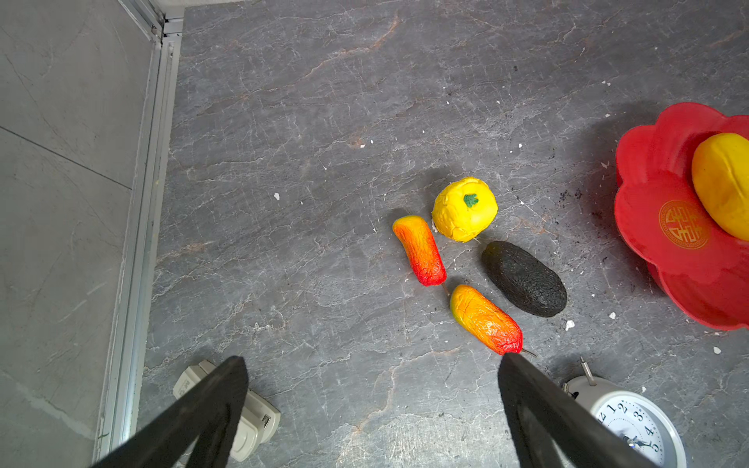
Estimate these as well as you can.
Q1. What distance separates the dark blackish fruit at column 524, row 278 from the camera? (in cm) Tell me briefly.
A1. About 27.3 cm from the camera.

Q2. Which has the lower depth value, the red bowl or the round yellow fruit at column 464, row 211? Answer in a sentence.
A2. The round yellow fruit is nearer the lens.

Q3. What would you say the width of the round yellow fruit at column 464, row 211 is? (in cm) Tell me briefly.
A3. Somewhere near 6.8 cm.

